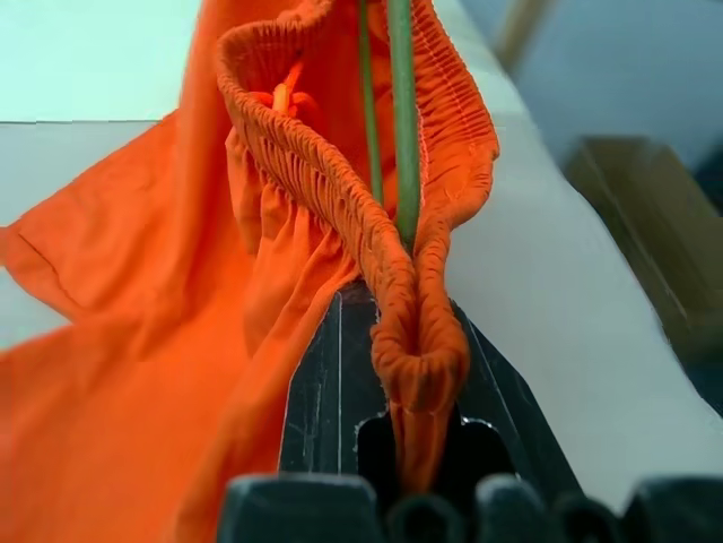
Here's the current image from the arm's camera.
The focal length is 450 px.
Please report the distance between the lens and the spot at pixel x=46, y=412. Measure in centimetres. 22.8 cm.
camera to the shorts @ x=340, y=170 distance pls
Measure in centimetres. 8.6 cm.
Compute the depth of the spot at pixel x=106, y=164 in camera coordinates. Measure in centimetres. 34.3 cm.
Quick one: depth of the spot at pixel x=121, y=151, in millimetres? 356 mm.
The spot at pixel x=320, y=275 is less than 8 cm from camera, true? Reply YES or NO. NO.
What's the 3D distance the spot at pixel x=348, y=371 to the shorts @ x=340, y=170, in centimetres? 4.0 cm.
